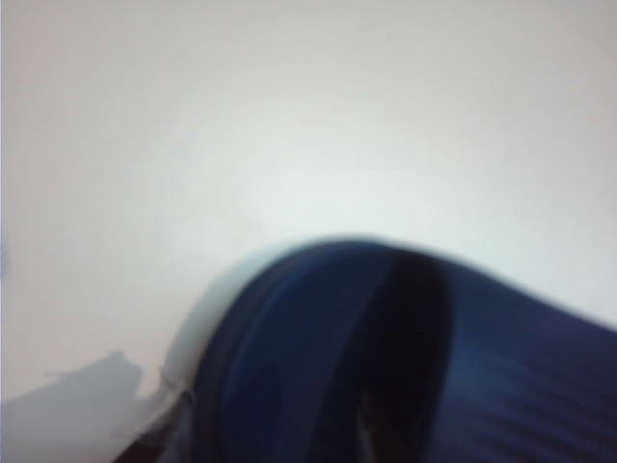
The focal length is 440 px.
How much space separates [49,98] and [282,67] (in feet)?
0.301

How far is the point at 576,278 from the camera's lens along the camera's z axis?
0.224 m

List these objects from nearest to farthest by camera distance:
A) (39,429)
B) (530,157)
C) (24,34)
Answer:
(39,429), (24,34), (530,157)

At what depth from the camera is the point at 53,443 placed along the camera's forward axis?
0.404 ft

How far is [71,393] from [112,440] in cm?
1.8

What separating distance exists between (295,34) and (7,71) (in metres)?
0.115

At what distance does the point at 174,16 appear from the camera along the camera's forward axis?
0.177m

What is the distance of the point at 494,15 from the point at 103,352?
0.274m

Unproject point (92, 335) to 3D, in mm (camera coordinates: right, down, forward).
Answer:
(-69, 31, 135)

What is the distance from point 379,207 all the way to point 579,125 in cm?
16.1

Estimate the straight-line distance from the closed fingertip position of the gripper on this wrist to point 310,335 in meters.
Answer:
0.049

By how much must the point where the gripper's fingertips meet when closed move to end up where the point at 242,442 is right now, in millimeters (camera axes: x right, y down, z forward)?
(-11, 21, 28)

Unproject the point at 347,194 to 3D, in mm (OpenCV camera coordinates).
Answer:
(13, -16, 187)

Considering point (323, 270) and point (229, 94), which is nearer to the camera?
point (323, 270)

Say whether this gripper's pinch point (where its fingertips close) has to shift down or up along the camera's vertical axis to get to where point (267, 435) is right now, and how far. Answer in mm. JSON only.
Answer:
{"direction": "down", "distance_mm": 21}

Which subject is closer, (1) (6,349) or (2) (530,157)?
(1) (6,349)

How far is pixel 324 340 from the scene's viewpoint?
0.473ft

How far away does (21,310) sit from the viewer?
13.0cm

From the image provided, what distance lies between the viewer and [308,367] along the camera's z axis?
13.9cm

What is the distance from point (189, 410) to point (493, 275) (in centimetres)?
15.7

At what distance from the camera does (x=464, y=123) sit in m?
0.227

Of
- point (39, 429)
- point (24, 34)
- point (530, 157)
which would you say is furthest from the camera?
point (530, 157)

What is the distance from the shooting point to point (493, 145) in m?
0.231

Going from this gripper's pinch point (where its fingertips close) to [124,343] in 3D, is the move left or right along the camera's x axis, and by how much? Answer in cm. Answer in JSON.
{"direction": "left", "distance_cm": 5.1}

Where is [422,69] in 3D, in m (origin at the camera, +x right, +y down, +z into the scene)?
(0.055, -0.084, 0.227)

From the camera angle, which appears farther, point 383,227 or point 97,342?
point 383,227

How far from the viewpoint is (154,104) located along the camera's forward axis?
0.164 meters
